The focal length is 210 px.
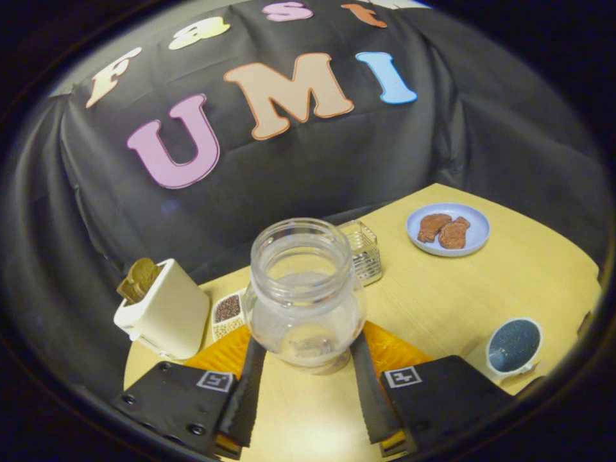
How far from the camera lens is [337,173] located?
64.2cm

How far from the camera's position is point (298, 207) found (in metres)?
0.653

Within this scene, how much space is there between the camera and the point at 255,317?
0.094 metres

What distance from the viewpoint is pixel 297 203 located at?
2.128 feet

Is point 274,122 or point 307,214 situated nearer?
point 274,122

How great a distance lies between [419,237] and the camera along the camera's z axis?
1.346 ft

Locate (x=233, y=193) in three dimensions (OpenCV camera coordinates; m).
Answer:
(-0.216, -0.127, 0.582)

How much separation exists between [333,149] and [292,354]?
63.7 centimetres

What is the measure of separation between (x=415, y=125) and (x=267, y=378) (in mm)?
941

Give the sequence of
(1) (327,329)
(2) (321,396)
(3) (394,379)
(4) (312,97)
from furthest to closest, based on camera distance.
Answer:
(4) (312,97)
(2) (321,396)
(1) (327,329)
(3) (394,379)

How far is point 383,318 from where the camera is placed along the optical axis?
11.23 inches

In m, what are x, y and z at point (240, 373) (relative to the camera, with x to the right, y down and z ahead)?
(-0.032, 0.075, 0.073)

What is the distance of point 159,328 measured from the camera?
0.243 meters

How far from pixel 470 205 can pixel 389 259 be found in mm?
349

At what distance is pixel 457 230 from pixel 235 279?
538mm

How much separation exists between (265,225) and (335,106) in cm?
48.6

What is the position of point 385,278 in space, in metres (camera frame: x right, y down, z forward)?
(0.143, 0.100, 0.359)

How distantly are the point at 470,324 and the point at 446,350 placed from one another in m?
0.062

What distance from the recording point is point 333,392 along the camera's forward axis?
192mm

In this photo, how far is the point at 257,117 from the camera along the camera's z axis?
1.659 feet

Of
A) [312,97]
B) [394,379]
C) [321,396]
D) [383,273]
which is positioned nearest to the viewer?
[394,379]

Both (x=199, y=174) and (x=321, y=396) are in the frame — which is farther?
(x=199, y=174)
